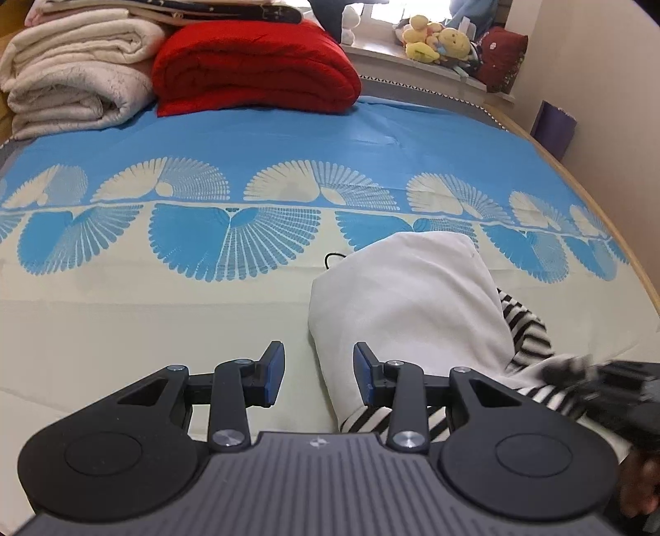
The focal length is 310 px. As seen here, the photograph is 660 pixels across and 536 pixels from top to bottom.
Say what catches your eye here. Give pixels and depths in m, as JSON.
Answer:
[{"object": "bed", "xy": [124, 330], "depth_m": 0.318}]

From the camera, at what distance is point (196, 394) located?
0.087 m

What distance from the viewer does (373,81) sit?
114.7cm

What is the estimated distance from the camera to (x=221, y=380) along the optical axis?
8.6cm

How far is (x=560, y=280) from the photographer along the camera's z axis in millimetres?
512

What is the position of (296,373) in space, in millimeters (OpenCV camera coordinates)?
(-31, 112, 324)

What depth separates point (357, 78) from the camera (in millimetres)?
769

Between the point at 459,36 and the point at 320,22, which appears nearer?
the point at 320,22

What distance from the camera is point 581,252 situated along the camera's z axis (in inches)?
23.47

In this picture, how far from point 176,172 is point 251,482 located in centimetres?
61.8

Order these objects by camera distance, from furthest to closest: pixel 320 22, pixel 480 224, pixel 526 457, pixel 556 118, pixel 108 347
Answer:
pixel 556 118, pixel 320 22, pixel 480 224, pixel 108 347, pixel 526 457

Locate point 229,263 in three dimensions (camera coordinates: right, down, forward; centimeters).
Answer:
(-13.2, -1.2, 41.1)

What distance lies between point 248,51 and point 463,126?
2.634ft

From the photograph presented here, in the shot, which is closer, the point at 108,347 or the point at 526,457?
the point at 526,457

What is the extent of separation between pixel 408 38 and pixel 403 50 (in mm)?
128

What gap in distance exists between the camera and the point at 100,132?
2.059 ft

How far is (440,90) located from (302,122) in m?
0.931

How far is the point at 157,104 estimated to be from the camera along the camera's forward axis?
29.24 inches
